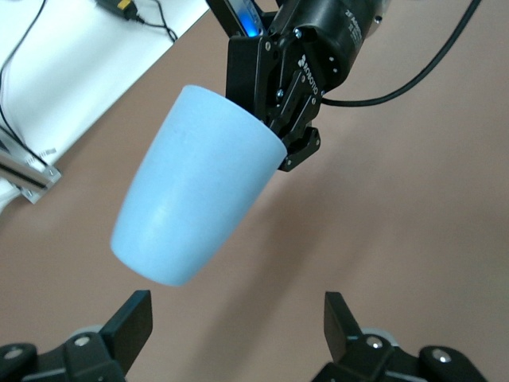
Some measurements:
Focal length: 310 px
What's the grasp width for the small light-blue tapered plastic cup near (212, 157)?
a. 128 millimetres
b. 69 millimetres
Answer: b
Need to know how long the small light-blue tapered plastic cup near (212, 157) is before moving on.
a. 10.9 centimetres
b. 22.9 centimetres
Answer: a
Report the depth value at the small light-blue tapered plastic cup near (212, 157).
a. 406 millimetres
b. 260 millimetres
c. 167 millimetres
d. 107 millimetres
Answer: c
